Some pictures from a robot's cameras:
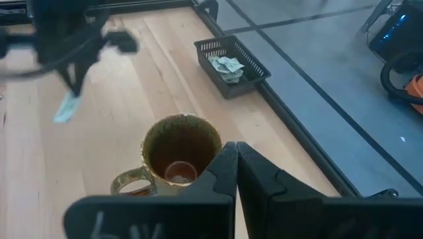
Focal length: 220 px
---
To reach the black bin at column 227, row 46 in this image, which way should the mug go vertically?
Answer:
Up.
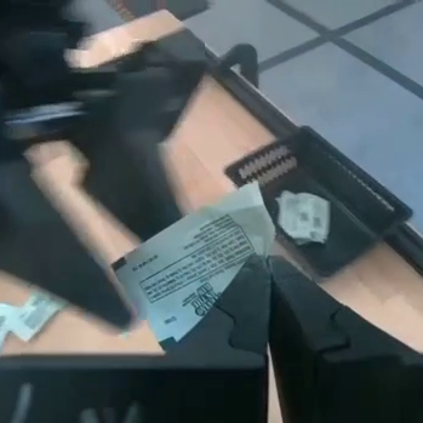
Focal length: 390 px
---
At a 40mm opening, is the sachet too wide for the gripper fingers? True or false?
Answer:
True.
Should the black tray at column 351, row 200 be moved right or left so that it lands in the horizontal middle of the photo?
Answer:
Left.
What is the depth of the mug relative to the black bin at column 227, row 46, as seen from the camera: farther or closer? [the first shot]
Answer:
Closer.
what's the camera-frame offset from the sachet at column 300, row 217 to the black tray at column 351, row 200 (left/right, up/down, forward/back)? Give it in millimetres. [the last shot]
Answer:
Right by 57mm, up by 18mm, forward by 4mm.
